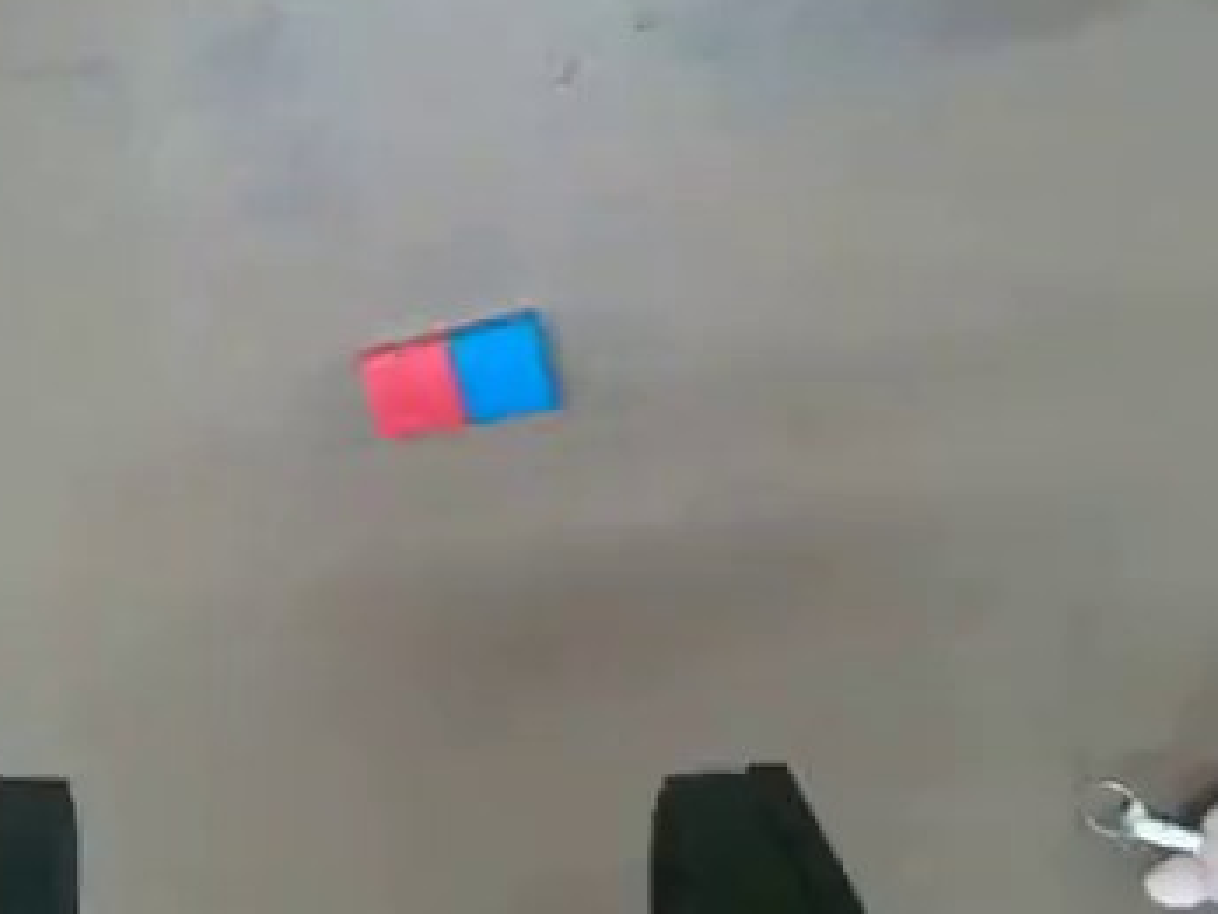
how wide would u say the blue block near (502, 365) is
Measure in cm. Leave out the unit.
3.5
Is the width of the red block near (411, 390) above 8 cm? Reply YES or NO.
NO
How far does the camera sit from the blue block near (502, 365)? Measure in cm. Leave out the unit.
52.2
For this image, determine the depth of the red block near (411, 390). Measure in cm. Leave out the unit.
52.6
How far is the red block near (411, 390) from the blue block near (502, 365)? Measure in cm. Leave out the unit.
3.7
